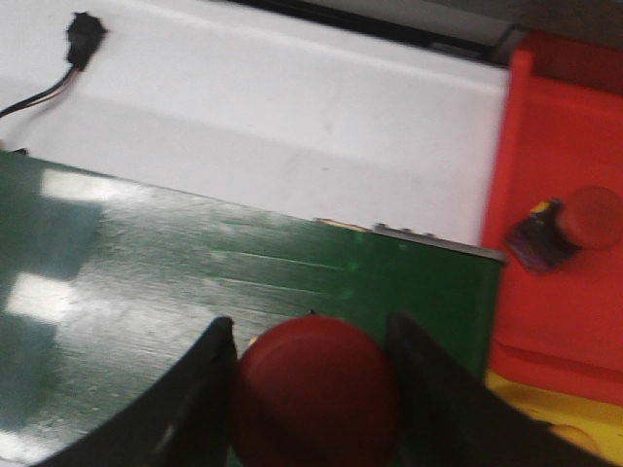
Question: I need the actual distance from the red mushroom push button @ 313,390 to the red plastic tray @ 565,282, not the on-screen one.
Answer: Looks like 29.6 centimetres.

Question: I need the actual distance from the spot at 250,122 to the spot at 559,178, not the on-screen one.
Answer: Looks like 23.0 centimetres.

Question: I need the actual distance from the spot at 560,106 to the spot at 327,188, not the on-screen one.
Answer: Looks like 19.1 centimetres.

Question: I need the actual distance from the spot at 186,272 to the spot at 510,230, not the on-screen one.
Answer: Looks like 21.5 centimetres.

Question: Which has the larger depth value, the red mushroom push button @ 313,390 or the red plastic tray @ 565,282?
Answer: I'd go with the red plastic tray.

